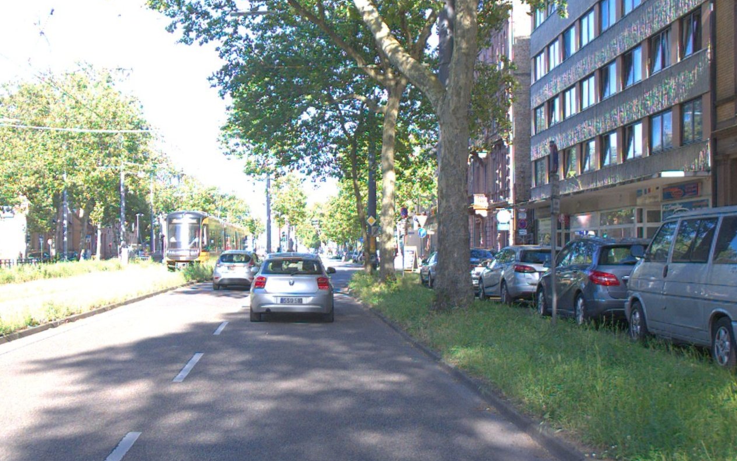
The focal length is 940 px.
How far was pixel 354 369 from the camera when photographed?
12.3m

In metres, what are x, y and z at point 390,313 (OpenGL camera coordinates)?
(0.48, -1.74, -20.88)

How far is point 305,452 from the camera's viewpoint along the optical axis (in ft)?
23.8

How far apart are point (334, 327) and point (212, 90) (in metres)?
21.6

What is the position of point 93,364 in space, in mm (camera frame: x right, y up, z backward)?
(-3658, -1706, -12356)

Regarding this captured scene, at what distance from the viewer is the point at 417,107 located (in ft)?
123

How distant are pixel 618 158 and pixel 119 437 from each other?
113 feet

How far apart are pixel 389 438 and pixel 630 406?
6.45 feet

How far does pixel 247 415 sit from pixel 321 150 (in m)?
38.9

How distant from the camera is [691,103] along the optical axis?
1264 inches

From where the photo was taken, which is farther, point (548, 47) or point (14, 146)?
point (14, 146)

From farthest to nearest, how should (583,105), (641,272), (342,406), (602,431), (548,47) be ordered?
1. (548,47)
2. (583,105)
3. (641,272)
4. (342,406)
5. (602,431)

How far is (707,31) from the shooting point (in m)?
30.8

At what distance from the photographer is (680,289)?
39.5 feet

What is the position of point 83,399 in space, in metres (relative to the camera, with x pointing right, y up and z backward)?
(-2.89, -1.63, -9.41)

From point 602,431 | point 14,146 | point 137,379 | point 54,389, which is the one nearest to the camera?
point 602,431

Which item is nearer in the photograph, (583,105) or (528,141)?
(583,105)

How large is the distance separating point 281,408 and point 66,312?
37.1ft

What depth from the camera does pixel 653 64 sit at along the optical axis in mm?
36151

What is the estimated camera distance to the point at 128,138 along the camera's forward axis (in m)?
60.5

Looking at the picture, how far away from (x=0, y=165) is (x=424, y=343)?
58827mm

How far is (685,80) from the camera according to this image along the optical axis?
3254 centimetres

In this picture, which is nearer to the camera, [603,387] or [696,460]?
[696,460]
